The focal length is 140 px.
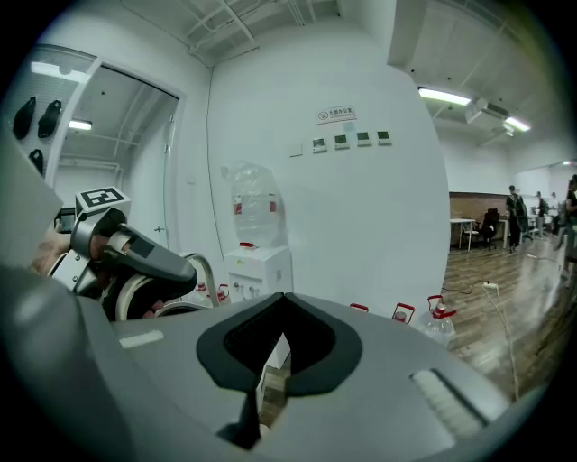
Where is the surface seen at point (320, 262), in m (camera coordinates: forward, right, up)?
(0.819, 0.198, -0.208)

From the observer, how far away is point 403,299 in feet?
2.15

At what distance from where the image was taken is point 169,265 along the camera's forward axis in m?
0.11

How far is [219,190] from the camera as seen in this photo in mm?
1038

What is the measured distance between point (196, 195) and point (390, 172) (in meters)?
1.47

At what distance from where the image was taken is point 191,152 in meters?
0.99

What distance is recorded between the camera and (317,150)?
75.5cm

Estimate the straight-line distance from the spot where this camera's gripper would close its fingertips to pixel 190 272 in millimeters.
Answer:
105

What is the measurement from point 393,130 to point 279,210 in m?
0.86

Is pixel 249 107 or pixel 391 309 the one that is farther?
pixel 249 107

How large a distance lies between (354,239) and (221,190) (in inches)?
41.10

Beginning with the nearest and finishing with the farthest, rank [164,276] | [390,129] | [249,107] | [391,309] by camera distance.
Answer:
[164,276] → [390,129] → [391,309] → [249,107]

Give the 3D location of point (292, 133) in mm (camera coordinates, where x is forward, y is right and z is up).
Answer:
(794, 26, 623)

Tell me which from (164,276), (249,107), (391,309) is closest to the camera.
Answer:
(164,276)

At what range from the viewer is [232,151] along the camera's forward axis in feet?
3.17

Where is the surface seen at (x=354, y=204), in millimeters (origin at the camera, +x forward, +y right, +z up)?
(721, 374, 137)

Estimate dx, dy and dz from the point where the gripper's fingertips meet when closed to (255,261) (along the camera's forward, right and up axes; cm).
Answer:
(51.2, -14.7, -10.0)

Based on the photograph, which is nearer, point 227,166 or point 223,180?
point 227,166

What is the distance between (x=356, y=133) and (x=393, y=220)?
0.55 metres

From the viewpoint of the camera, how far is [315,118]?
0.73 meters

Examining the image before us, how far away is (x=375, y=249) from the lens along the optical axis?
0.70 meters

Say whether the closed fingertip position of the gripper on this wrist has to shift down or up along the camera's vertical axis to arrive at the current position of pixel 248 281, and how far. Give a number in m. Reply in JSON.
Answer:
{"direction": "down", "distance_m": 0.212}

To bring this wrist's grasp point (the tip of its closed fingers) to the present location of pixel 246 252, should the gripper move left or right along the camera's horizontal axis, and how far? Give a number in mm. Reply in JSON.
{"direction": "left", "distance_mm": 213}

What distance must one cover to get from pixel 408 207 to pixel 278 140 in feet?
3.00

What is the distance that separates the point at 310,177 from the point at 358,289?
2.461 ft

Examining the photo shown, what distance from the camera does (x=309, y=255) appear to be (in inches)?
32.97

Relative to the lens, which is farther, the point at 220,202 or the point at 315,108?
the point at 220,202
